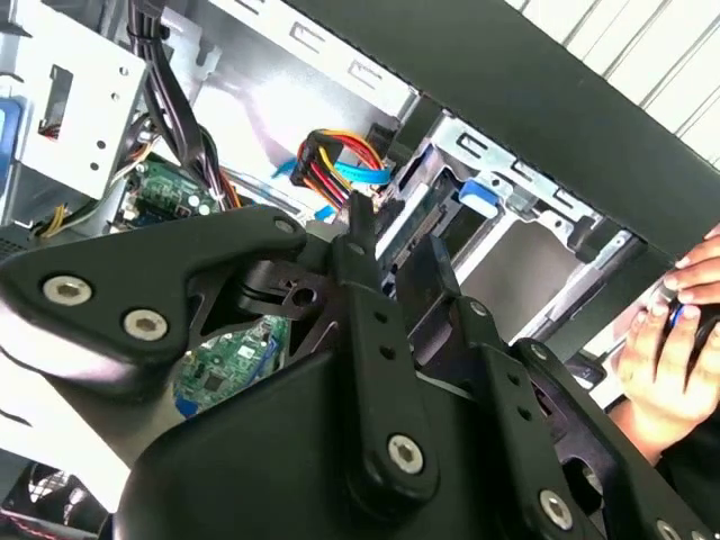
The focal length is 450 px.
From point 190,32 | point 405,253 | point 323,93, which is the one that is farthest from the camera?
point 323,93

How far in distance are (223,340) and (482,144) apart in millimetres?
315

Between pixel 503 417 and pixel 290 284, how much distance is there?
5.8 centimetres

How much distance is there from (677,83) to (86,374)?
394mm

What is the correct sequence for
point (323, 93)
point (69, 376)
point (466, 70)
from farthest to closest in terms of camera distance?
point (323, 93)
point (466, 70)
point (69, 376)

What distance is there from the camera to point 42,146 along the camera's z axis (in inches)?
6.61

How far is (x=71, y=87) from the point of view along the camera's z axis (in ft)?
0.52

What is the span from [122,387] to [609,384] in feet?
1.63

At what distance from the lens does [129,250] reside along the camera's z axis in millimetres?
78

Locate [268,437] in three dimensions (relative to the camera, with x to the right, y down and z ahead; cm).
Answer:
(-1.3, 2.5, 6.4)

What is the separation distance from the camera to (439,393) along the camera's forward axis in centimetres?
9.0

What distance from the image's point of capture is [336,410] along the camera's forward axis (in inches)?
2.92

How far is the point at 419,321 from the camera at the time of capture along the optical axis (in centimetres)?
12.6

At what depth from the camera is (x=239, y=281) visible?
10.2cm

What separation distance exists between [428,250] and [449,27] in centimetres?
7.1

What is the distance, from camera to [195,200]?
327mm

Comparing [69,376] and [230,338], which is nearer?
[69,376]

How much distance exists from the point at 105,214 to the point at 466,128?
0.996ft

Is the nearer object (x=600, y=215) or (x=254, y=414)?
(x=254, y=414)

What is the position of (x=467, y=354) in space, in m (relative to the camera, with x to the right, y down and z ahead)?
(0.025, 0.020, 0.104)

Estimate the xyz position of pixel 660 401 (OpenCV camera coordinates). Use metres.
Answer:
(0.270, 0.119, 0.394)

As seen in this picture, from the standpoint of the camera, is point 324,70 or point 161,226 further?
point 324,70

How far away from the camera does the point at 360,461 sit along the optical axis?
0.06 meters
